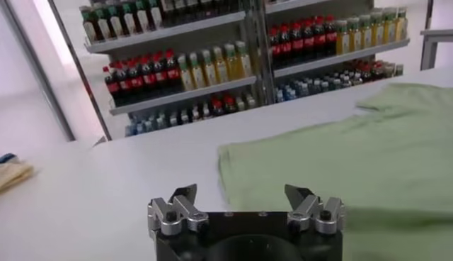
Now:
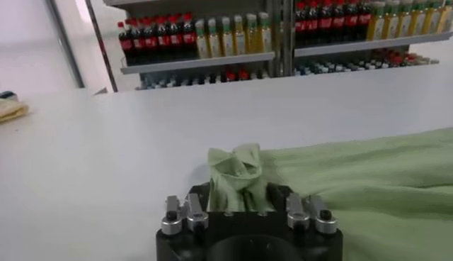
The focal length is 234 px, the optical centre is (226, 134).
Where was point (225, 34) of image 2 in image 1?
[207, 65]
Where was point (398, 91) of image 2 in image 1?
[375, 107]
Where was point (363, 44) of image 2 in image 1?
[334, 58]
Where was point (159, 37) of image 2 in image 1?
[144, 76]
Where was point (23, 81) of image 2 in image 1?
[7, 134]
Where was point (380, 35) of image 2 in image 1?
[348, 48]
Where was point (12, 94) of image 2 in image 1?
[12, 156]
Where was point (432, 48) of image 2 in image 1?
[395, 54]
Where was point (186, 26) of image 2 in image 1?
[169, 63]
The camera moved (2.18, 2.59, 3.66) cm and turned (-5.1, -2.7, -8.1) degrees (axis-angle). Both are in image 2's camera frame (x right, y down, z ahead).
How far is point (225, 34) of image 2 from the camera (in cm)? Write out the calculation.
Same point in image 1: (207, 65)
Lens distortion: small
With the camera's turn undone = (207, 65) rotated by (5.1, 2.7, 8.1) degrees = (229, 41)
Parallax in y = 41 − 34 = 7 px, too small to triangulate
Estimated depth ≈ 127.2 cm
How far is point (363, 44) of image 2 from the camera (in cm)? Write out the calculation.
Same point in image 1: (334, 58)
Lens distortion: small
With the camera's turn undone = (334, 58) rotated by (5.1, 2.7, 8.1) degrees = (363, 50)
Parallax in y = 50 − 44 = 6 px, too small to triangulate
Estimated depth ≈ 125.8 cm
